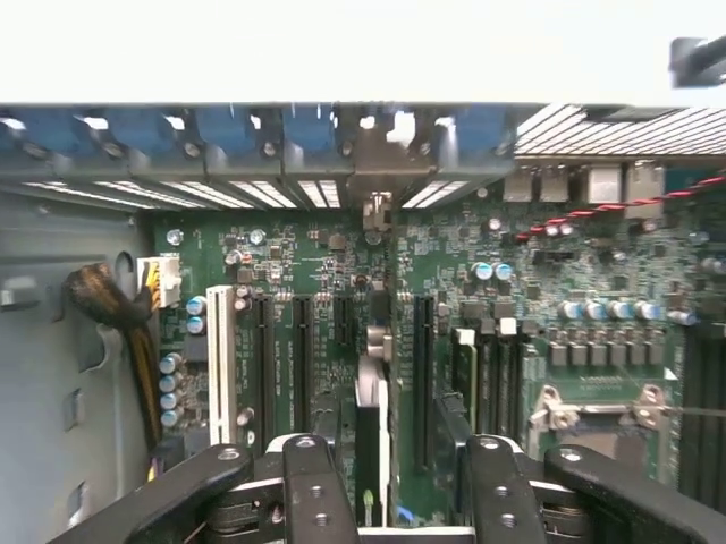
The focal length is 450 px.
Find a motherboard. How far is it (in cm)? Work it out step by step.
Pixel: (525, 320)
Opposite edges: (161, 383), (683, 331)
Apparent size = √((683 - 161)² + (383 - 331)²) = 525 px
True size ≈ 27.3 cm
Depth = focal length · true size / apparent size = 450 · 27.3 / 525 = 23.4 cm
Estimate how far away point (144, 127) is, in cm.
10.5
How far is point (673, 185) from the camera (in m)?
0.224
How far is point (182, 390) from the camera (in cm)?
22.9
